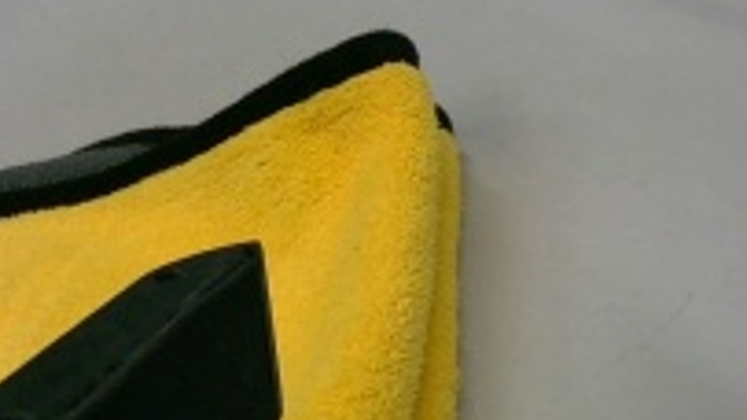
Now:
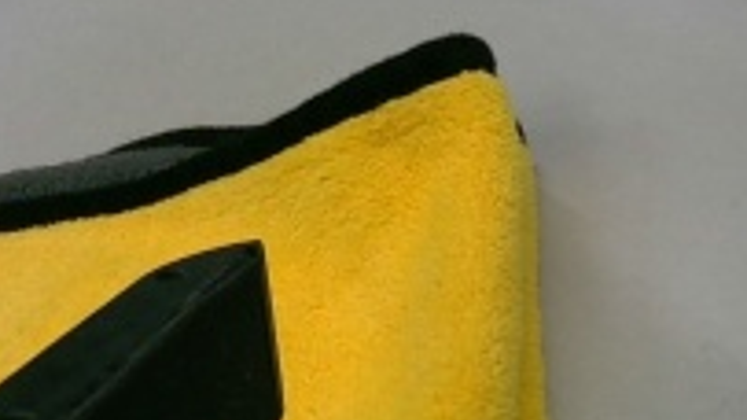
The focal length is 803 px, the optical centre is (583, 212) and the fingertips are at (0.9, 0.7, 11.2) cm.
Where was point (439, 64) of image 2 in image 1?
[364, 57]
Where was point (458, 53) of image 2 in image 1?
[381, 47]
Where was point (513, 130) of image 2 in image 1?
[432, 116]
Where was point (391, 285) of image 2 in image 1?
[320, 256]
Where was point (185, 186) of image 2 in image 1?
[139, 176]
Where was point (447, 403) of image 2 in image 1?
[355, 348]
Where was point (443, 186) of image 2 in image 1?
[367, 166]
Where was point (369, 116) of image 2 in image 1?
[302, 105]
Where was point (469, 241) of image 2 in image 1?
[384, 210]
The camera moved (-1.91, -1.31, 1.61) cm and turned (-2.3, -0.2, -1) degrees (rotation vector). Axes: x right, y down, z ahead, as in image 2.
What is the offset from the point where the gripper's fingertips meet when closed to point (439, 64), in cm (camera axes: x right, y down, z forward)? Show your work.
In image 1: (364, 57)
Lens distortion: small
Without the rotation = (364, 57) rotated by (2.3, 0.2, 1) degrees = (368, 20)
Shift in x = 368 - 439 = -71 px
Pixels from centre = 368 - 583 = -215 px
Depth = (focal length · move right - pixels from centre · move ahead) / shift = (803 · (-1.91) - (-215) · 1.61) / (-71) = (-1533.73 - (-346.15)) / (-71) = -1187.58 / (-71) = 16.7 cm
Right of the camera = (x - centre x) · depth / focal length = (439 - 583) · 16.7 / 803 = -3.0 cm
Down from the camera = (y - centre y) · depth / focal length = (64 - 212) · 16.7 / 803 = -3.1 cm
Offset = (right, down, depth) - fingertips = (-3.0, -3.1, 16.7) - (0.9, 0.7, 11.2) = (-3.9, -3.8, 5.5) cm
Between the fingers? no
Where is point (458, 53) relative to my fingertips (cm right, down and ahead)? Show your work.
In image 1: (381, 47)
Lens distortion: small
Without the rotation = (381, 47) rotated by (2.3, 0.2, 1) degrees = (385, 10)
Shift in x = 385 - 458 = -73 px
Pixels from centre = 385 - 583 = -198 px
Depth = (focal length · move right - pixels from centre · move ahead) / shift = (803 · (-1.91) - (-198) · 1.61) / (-73) = (-1533.73 - (-318.78)) / (-73) = -1214.95 / (-73) = 16.6 cm
Right of the camera = (x - centre x) · depth / focal length = (458 - 583) · 16.6 / 803 = -2.6 cm
Down from the camera = (y - centre y) · depth / focal length = (53 - 212) · 16.6 / 803 = -3.3 cm
Offset = (right, down, depth) - fingertips = (-2.6, -3.3, 16.6) - (0.9, 0.7, 11.2) = (-3.5, -4.0, 5.4) cm
Between the fingers? no
